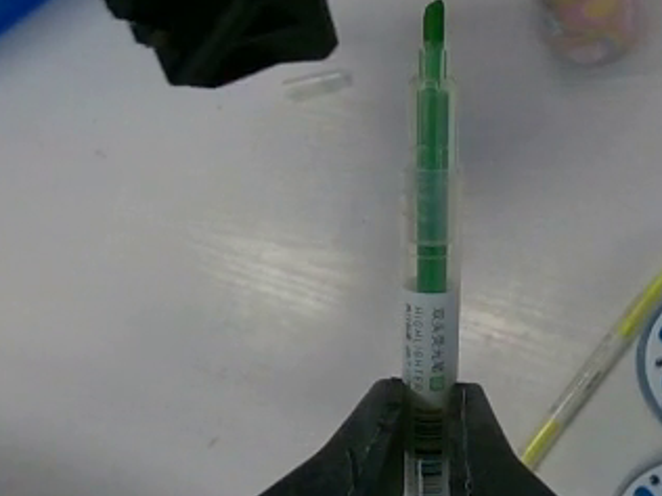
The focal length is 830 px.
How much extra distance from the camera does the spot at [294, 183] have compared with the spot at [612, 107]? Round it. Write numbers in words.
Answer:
Six centimetres.
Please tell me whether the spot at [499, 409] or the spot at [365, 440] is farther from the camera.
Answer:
The spot at [499, 409].
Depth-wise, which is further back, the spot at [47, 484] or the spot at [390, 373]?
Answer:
The spot at [47, 484].
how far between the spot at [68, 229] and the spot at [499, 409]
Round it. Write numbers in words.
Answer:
Twenty-six centimetres.
